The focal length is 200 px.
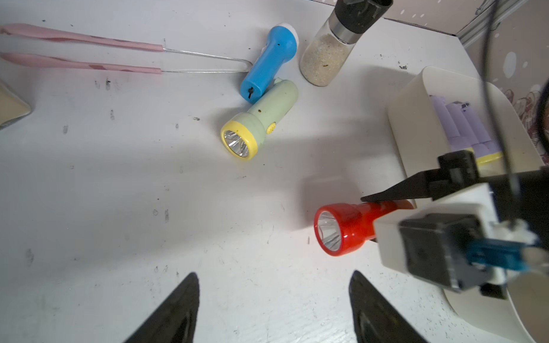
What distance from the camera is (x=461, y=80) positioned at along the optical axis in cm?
36.5

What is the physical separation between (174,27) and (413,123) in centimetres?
37.6

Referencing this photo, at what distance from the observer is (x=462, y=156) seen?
0.155 meters

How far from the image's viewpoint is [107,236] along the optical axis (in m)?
0.179

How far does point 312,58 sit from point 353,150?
0.143m

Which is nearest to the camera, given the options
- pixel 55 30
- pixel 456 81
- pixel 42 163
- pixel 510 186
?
pixel 510 186

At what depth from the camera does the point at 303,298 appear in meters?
0.220

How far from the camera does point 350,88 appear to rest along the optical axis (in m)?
0.357

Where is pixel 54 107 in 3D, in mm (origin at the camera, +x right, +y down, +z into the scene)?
(-217, -59, 194)

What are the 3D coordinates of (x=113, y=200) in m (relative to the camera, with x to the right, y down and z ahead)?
(-0.151, 0.025, 0.188)

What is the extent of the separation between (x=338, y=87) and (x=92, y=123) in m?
0.342

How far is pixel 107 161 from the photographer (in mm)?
196

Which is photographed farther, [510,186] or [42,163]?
[42,163]

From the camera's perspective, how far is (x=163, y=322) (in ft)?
0.222

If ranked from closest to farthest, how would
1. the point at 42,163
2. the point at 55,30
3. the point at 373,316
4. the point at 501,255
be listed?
1. the point at 373,316
2. the point at 501,255
3. the point at 42,163
4. the point at 55,30

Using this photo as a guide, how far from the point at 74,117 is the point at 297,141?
0.247 m

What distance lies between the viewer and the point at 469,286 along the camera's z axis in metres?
0.107

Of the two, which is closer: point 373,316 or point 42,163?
point 373,316

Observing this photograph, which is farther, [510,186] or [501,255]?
[510,186]

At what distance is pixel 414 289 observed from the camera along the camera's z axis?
273 mm

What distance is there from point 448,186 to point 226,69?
277 mm

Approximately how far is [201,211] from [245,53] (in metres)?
0.227

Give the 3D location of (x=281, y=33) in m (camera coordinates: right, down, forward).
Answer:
(0.009, -0.180, 0.273)
